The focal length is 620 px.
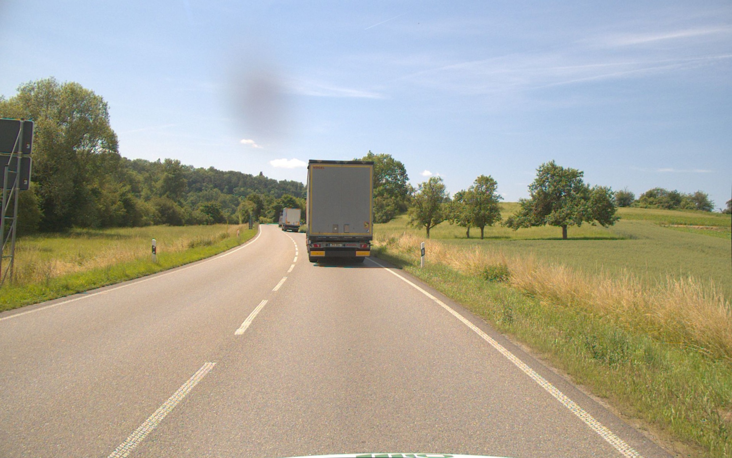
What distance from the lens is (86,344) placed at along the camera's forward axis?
7.96 meters

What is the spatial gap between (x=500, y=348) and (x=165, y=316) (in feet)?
18.4

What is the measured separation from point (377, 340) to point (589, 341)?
9.00 ft

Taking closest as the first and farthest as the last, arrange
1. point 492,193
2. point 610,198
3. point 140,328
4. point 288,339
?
point 288,339 → point 140,328 → point 610,198 → point 492,193

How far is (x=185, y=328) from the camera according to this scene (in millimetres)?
9060

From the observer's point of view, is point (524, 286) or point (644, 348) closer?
point (644, 348)

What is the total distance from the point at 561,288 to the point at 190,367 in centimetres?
813

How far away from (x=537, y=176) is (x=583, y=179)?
183 inches

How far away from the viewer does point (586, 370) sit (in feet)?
22.4

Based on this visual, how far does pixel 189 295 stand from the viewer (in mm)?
13609

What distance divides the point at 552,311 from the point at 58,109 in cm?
6108

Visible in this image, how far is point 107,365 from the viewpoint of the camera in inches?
268

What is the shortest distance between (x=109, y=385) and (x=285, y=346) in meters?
2.52

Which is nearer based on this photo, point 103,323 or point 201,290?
point 103,323

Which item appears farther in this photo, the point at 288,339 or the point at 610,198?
the point at 610,198

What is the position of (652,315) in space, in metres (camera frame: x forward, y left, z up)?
(8.94, -4.08, -1.25)

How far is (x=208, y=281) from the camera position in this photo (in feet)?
55.3

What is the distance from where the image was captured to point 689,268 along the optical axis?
2809 cm

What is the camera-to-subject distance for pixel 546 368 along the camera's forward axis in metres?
6.81

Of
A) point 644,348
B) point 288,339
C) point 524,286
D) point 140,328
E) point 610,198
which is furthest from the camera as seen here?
point 610,198

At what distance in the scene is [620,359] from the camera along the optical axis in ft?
23.0

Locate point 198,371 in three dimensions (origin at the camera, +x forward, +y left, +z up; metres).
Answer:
(6.53, 1.84, -1.48)

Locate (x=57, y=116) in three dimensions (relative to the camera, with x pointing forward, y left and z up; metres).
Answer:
(59.40, 30.36, 10.01)
